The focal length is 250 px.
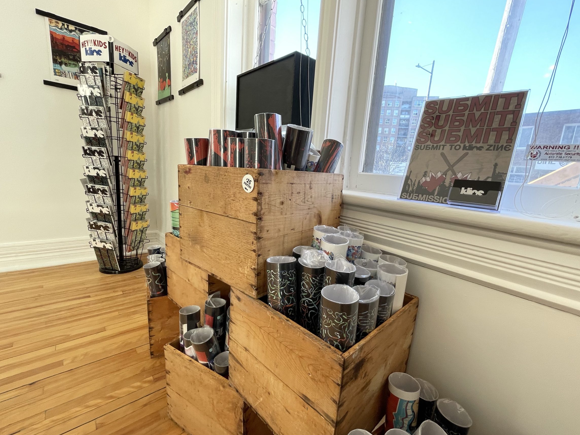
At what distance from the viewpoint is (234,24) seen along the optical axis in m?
1.59

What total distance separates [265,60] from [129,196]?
62.2 inches

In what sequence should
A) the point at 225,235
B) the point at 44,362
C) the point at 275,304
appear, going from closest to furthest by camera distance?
the point at 275,304 → the point at 225,235 → the point at 44,362

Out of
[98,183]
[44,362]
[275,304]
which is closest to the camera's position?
[275,304]

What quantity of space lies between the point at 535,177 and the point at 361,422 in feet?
2.42

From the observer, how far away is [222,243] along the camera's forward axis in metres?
0.73

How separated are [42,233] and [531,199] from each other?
332cm

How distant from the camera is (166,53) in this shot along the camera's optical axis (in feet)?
7.66

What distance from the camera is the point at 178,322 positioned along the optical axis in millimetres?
1283

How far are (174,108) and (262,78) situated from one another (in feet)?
4.55

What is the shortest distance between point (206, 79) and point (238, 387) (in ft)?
6.00

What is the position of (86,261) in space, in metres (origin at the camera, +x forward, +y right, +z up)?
(2.46, -1.95, -0.43)

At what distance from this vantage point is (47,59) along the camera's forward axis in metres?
2.24

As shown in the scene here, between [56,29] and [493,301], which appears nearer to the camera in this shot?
[493,301]

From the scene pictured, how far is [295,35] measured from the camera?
1.35 meters

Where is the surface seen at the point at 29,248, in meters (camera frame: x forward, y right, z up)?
(2.25, -2.27, -0.28)

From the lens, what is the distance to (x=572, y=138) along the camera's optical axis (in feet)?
1.92

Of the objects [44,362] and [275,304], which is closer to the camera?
[275,304]

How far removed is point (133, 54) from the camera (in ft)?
7.46

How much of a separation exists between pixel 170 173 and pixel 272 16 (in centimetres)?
163

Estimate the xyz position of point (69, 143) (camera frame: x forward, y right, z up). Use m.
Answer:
(2.41, -2.03, 0.68)

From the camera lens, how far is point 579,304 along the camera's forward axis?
48cm

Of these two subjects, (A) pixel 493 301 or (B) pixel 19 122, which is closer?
(A) pixel 493 301
